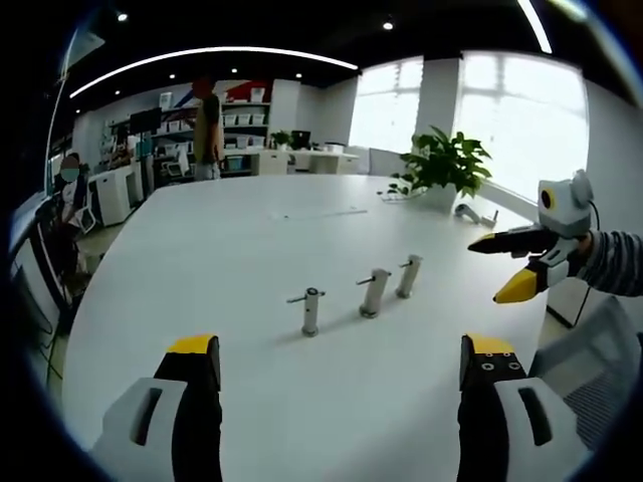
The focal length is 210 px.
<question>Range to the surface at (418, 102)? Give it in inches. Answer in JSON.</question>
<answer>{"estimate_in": 95.3}</answer>
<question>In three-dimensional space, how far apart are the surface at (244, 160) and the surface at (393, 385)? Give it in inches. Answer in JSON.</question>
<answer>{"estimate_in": 186.9}</answer>
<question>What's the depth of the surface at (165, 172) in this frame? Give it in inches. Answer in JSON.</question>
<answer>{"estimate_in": 117.8}</answer>
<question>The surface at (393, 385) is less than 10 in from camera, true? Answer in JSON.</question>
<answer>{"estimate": true}</answer>
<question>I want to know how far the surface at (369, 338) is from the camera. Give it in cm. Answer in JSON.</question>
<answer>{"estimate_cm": 23.1}</answer>
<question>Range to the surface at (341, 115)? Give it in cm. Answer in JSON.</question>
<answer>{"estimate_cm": 430.9}</answer>
